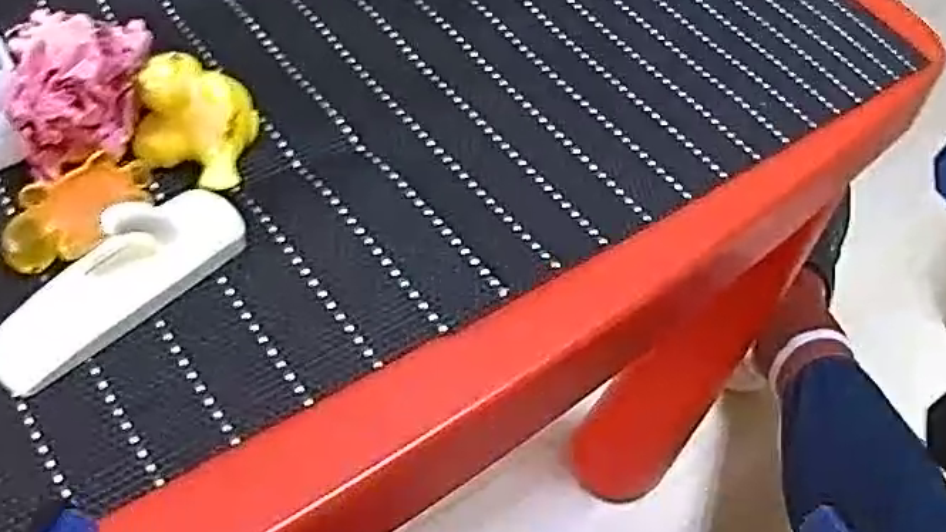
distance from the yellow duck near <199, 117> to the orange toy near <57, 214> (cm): 4.6
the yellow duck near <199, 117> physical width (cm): 3.3
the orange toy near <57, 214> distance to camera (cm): 21.1
